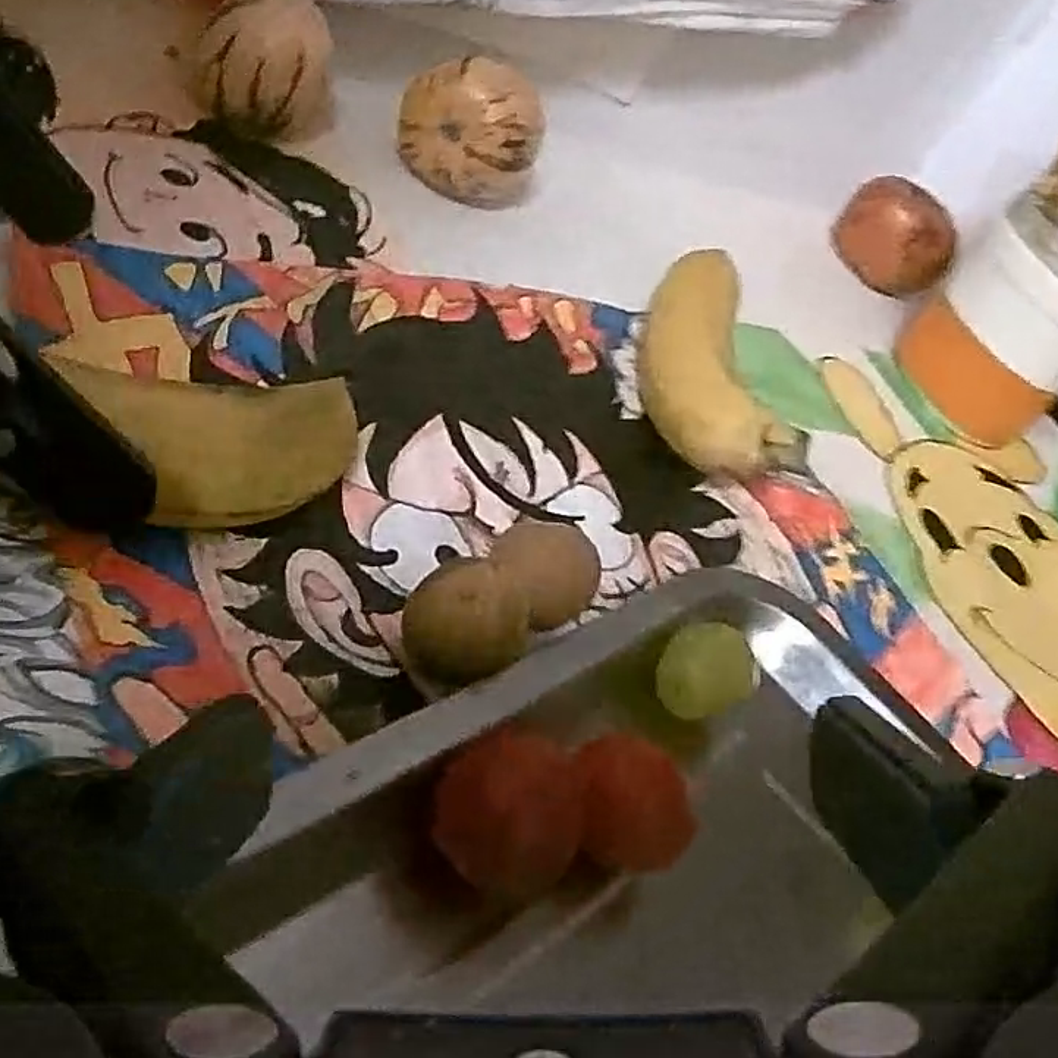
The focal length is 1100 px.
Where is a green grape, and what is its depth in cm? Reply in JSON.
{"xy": [706, 669], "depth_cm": 26.7}
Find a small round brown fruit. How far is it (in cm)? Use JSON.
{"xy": [559, 570], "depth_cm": 26.1}
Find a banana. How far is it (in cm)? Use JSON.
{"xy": [690, 391], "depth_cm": 34.5}
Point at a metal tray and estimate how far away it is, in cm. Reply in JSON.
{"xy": [339, 907], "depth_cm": 19.0}
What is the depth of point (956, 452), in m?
0.486
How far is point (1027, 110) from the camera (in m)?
0.571
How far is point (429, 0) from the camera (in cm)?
39.6
